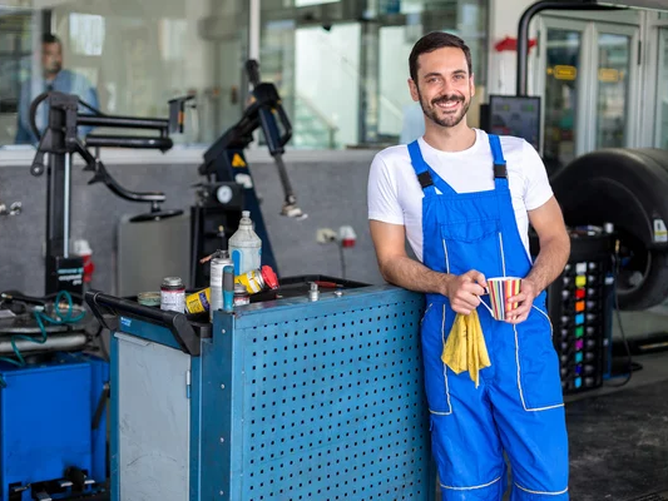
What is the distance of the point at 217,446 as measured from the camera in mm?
2514

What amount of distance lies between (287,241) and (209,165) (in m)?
1.27

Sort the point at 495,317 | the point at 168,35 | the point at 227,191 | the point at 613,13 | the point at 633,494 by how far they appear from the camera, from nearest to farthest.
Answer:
the point at 495,317 → the point at 633,494 → the point at 227,191 → the point at 168,35 → the point at 613,13

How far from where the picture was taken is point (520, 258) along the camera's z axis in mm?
2773

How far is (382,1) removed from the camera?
699 centimetres

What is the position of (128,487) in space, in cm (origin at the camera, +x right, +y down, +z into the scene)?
(-56, 65, 284)

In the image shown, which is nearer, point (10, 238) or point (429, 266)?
point (429, 266)

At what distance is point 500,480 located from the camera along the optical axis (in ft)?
9.32

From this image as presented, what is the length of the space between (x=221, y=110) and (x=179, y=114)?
165 centimetres

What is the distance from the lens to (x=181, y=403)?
2620mm

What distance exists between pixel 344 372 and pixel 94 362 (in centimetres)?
138

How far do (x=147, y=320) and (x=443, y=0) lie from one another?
16.9ft

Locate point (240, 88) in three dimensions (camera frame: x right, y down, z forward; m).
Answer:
(-0.58, -0.99, 6.38)

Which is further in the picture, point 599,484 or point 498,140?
point 599,484

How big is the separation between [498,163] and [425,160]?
0.19 meters

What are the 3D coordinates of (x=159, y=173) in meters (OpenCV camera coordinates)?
(-0.99, -0.44, 5.92)

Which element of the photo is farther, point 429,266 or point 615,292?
point 615,292

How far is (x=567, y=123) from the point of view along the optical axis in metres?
7.64

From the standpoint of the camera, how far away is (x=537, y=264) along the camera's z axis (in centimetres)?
280

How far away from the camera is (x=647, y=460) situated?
435 centimetres

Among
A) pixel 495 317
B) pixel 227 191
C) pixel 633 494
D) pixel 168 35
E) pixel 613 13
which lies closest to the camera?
pixel 495 317

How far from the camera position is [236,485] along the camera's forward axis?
250 centimetres

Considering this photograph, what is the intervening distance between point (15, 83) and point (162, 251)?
118cm
